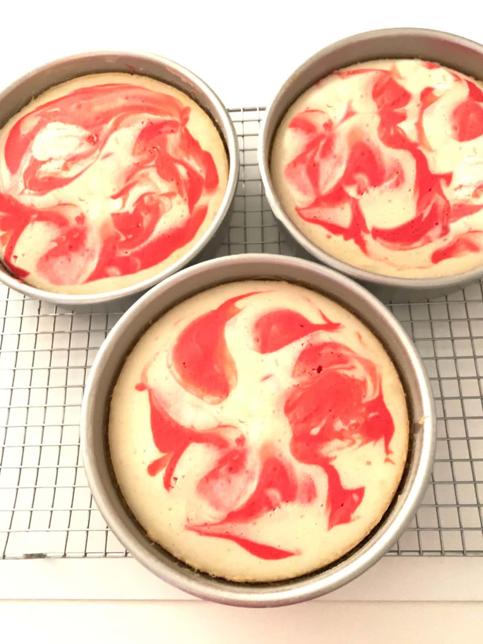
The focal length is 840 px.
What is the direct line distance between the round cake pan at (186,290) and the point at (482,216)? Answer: 20.8 cm.
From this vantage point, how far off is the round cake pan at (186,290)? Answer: 54.6 cm.
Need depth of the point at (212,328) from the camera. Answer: 54.0 cm.
